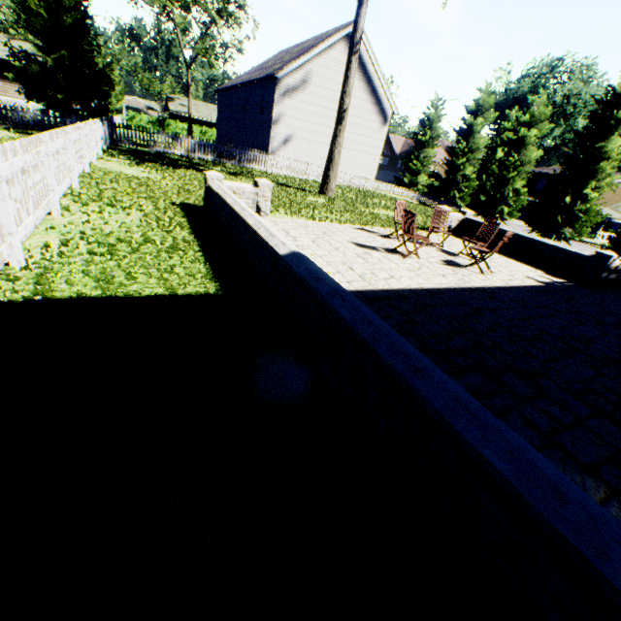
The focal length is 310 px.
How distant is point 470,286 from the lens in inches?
271

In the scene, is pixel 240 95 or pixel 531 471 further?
pixel 240 95

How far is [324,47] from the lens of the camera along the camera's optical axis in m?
21.0

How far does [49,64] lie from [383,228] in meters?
22.3

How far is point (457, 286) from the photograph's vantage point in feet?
22.0

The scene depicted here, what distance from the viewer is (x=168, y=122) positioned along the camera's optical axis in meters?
39.6

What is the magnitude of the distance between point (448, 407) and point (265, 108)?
27042 millimetres

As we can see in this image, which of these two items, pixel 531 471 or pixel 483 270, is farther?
pixel 483 270

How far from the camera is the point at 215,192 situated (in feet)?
23.4

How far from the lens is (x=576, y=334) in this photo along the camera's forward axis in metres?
5.55

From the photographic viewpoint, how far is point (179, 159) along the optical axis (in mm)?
18625

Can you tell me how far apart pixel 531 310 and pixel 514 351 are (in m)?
2.40

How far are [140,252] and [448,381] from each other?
204 inches

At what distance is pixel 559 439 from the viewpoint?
3.01 metres

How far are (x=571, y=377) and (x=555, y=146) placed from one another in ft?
277

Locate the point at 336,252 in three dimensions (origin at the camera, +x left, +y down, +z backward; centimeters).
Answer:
(-60, -135, -727)

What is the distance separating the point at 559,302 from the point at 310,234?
614 centimetres

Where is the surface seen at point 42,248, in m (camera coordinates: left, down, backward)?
(4.00, -0.92, -4.63)

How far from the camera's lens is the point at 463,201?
105 ft

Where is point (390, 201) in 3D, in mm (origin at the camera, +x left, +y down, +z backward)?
(-5277, -7196, -20469)

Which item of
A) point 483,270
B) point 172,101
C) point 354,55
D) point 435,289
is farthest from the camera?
point 172,101

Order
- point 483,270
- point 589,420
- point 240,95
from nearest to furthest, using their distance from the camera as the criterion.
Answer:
point 589,420 → point 483,270 → point 240,95

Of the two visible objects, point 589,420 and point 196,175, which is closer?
point 589,420
